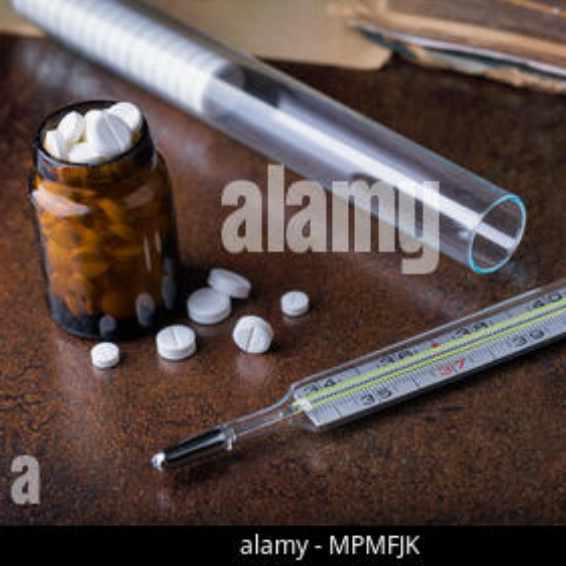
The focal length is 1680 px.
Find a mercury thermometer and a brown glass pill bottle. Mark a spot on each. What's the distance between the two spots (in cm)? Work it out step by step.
Mercury thermometer: pixel (490, 337), depth ≈ 31.5 cm
Brown glass pill bottle: pixel (105, 236), depth ≈ 30.2 cm
Gap in the image plane ≈ 7.3 cm
Depth gap = 31.5 - 30.2 = 1.3 cm
Total distance = √(gap in the image plane² + depth gap²) = √(7.3² + 1.3²) = 7.4 cm
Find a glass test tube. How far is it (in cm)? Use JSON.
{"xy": [272, 115], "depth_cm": 35.5}
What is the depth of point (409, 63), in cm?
39.3
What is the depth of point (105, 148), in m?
0.295
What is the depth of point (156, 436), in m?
0.301
